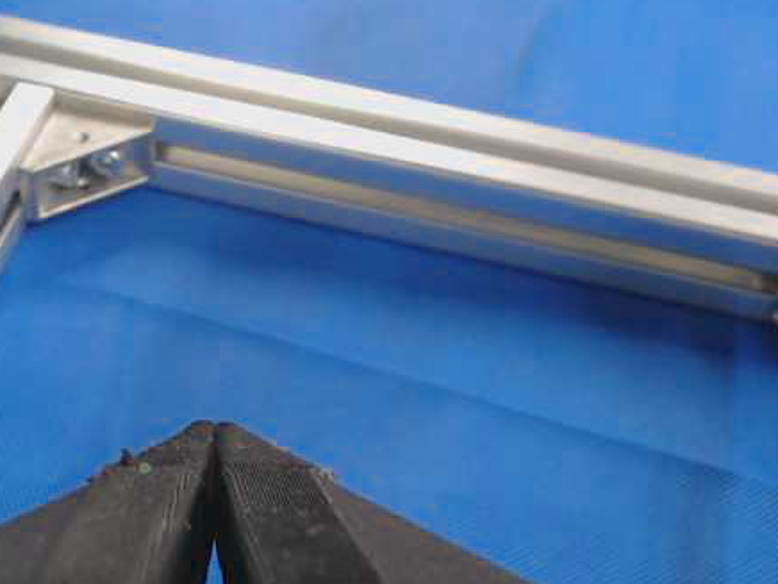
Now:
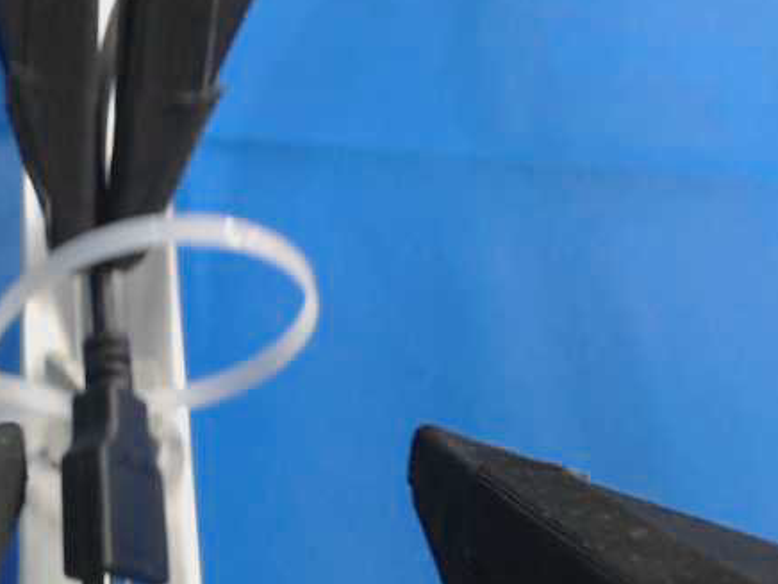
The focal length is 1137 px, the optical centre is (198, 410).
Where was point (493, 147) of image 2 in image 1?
out of view
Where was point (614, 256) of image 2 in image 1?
out of view
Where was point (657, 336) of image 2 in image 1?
out of view
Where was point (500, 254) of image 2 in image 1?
out of view
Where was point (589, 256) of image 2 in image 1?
out of view
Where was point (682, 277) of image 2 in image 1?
out of view
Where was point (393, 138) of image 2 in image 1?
out of view
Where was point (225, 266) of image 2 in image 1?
out of view
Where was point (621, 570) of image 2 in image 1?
on the gripper
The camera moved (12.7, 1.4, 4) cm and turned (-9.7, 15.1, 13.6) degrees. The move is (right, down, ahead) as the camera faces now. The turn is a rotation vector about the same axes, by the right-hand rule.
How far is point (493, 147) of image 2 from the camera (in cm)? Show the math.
Match in image 1: out of view, so can't triangulate
Depth ≈ 28.3 cm
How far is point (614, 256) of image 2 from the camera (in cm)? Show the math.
Match in image 1: out of view, so can't triangulate
Depth ≈ 27.0 cm
